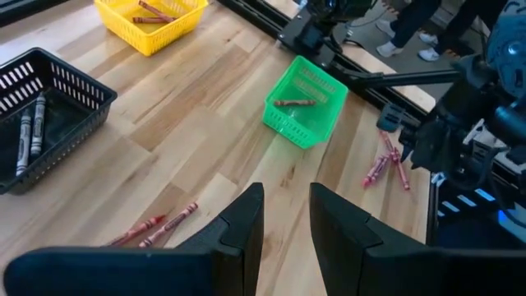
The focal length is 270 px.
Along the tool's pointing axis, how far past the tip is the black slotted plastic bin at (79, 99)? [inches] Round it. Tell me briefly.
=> Around 10 inches forward.
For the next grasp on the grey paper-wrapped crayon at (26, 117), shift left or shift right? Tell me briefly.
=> Left, no doubt.
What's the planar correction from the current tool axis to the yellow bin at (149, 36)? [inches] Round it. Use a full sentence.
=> Move 7 inches to the left and 3 inches up to align with the yellow bin at (149, 36).
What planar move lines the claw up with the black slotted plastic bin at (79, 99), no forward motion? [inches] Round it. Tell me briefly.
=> I'd say 10 inches to the left and 0 inches up.
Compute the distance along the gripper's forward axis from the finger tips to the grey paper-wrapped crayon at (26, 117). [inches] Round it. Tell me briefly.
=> Approximately 8 inches.
